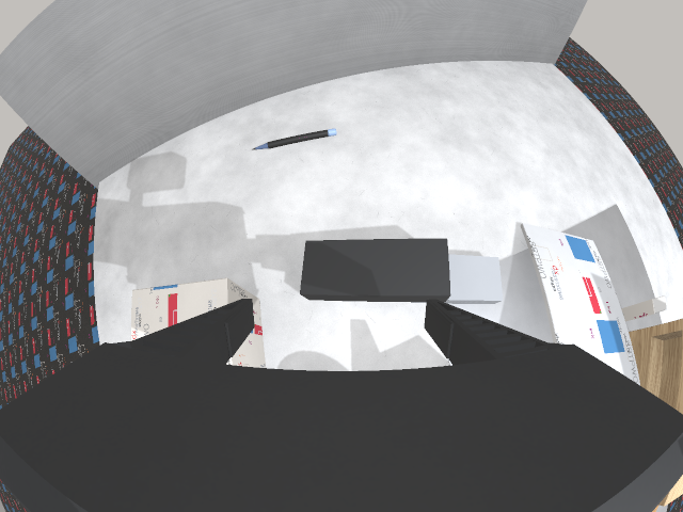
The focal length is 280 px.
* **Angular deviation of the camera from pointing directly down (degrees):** 20°
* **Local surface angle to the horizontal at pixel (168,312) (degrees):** 0°
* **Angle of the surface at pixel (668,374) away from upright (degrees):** 0°
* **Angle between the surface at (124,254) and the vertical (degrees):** 90°
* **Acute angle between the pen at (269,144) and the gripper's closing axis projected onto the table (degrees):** 12°
